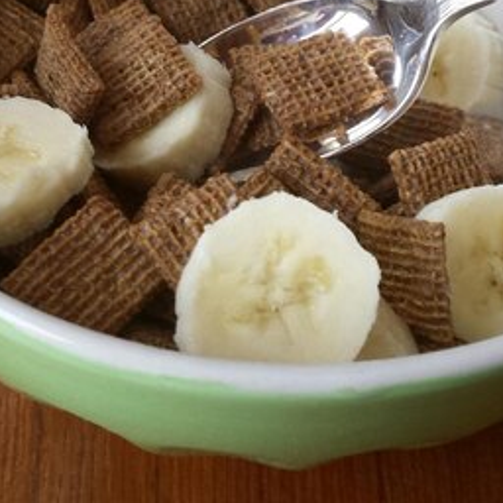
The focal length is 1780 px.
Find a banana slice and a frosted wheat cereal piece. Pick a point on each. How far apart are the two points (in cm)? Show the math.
Banana slice: at (278, 285), depth ≈ 26.7 cm
Frosted wheat cereal piece: at (87, 272), depth ≈ 27.5 cm
Difference in the image plane ≈ 2.9 cm
Depth difference = 27.5 - 26.7 = 0.8 cm
Total distance = √(difference in the image plane² + depth difference²) = √(2.9² + 0.8²) = 3.0 cm
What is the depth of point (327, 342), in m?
0.26
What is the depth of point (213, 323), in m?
0.26
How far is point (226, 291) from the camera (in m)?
0.27
